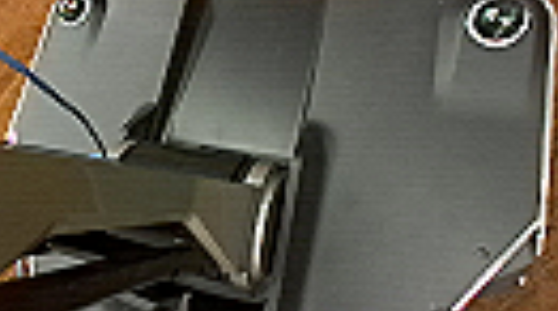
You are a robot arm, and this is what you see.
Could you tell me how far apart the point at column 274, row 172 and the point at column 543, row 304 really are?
50.7 cm.
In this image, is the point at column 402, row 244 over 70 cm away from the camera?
No.
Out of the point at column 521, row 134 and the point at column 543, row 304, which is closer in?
The point at column 521, row 134.
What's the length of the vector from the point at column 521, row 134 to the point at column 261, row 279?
28.2 cm.
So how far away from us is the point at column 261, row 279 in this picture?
35.0 cm.
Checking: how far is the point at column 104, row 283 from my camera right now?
19.3 cm.
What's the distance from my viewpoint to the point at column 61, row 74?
51.8 cm.
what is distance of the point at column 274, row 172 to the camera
34.9 cm.
